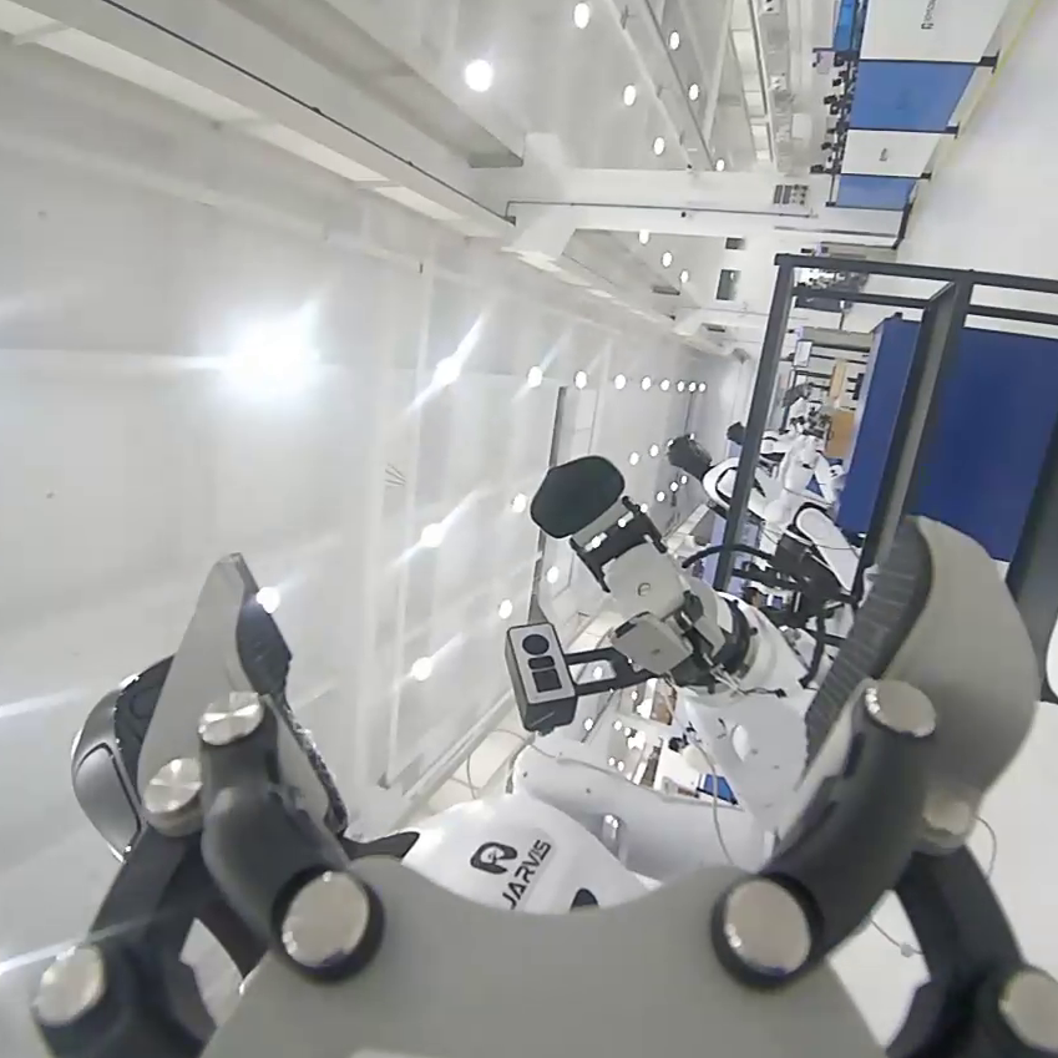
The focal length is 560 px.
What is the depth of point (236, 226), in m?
2.737
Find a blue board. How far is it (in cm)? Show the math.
Location: (896, 95)
Edge pixels: (911, 129), (913, 62)
Size in pixels = sqrt((913 - 911)^2 + (129 - 62)^2) = 67 px
Physical size ≈ 46.9 cm
Distance from the camera = focal length * physical size / size in pixels = 560 * 46.9 / 67 = 392.0 cm
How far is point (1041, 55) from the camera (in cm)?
313.2
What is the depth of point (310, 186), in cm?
304.4
